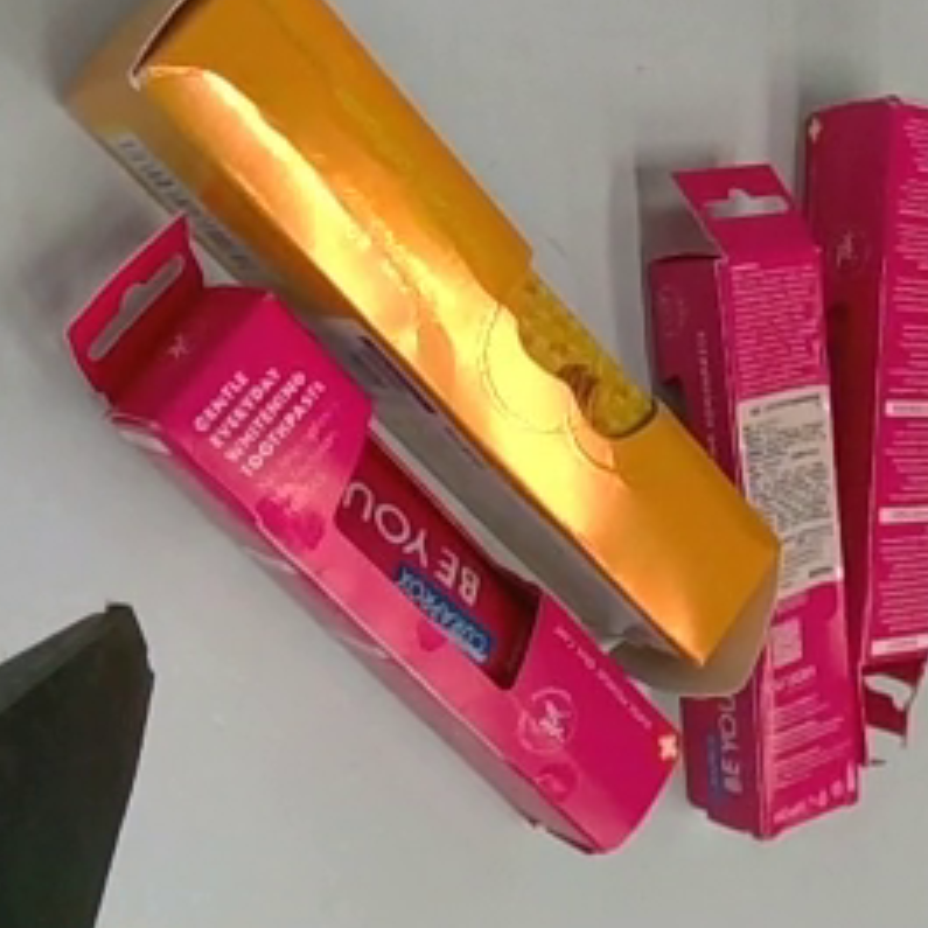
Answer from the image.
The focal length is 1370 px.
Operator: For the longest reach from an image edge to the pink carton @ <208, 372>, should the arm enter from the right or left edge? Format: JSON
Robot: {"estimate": "right"}
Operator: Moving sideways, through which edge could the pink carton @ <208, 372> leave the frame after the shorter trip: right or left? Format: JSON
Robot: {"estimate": "left"}
